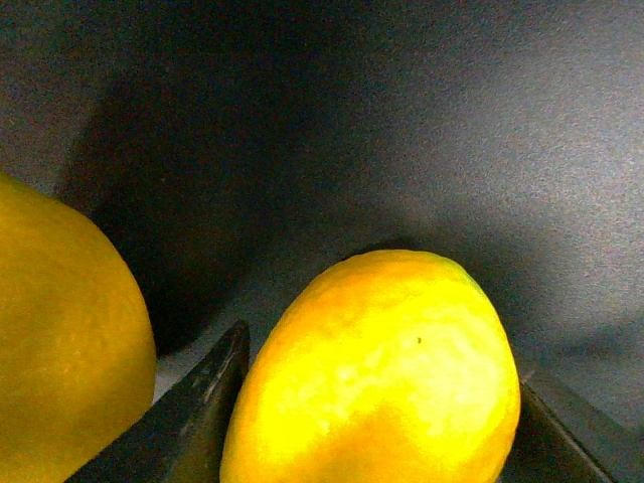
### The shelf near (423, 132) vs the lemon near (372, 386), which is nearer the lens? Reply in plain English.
Looks like the lemon.

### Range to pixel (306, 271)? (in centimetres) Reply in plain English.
That's 10.9 centimeters.

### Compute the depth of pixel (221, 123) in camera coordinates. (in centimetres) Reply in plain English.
That's 10.4 centimeters.

